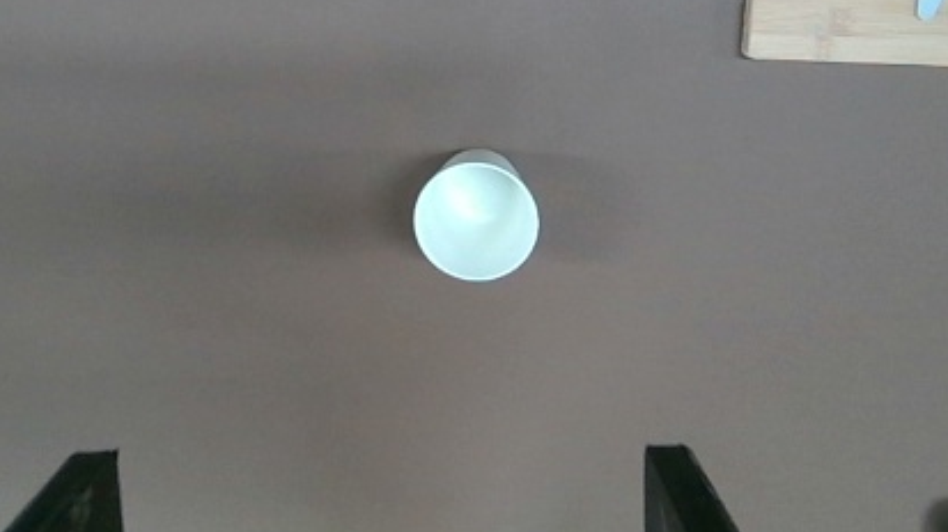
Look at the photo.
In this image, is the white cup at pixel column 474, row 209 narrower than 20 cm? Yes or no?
Yes

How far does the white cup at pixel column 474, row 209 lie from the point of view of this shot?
Approx. 24.0 in

